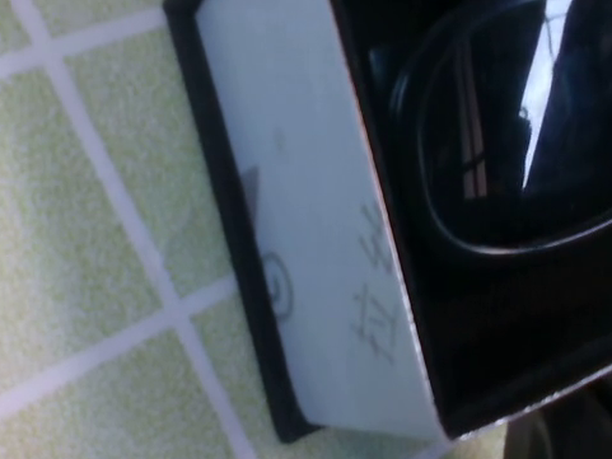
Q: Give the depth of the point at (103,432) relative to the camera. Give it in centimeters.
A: 11.3 cm
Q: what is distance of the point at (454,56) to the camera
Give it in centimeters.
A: 10.2 cm
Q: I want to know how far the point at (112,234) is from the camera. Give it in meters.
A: 0.119 m
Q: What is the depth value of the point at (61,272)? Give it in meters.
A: 0.115 m
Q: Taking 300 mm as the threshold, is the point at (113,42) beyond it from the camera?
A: no
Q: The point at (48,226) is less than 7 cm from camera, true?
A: no
